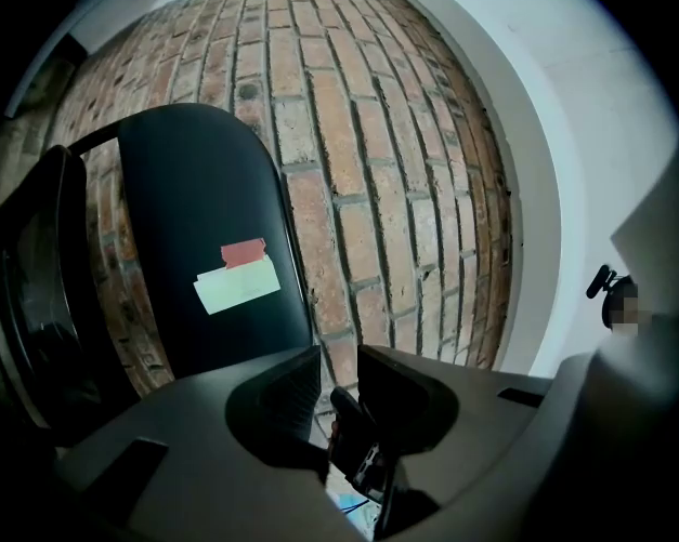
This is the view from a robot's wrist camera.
Question: How far from the camera would you say the point at x=357, y=123 is?
(A) 63.6 cm
(B) 117.8 cm
(C) 34.4 cm
(D) 18.6 cm
Answer: D

Question: What's the depth to the point at x=327, y=220?
(A) 62.0 cm
(B) 20.2 cm
(C) 29.4 cm
(D) 42.7 cm
Answer: B

Question: Depth of the point at x=236, y=277 from the viewer?
(A) 54.7 cm
(B) 27.6 cm
(C) 108.3 cm
(D) 13.9 cm
Answer: D

Question: Seen from the camera, which is farther off, the point at x=447, y=263 or the point at x=279, y=263?
(A) the point at x=447, y=263
(B) the point at x=279, y=263
Answer: A

Question: The point at x=367, y=289 is how far from the camera?
(A) 23.2 cm
(B) 11.9 cm
Answer: A

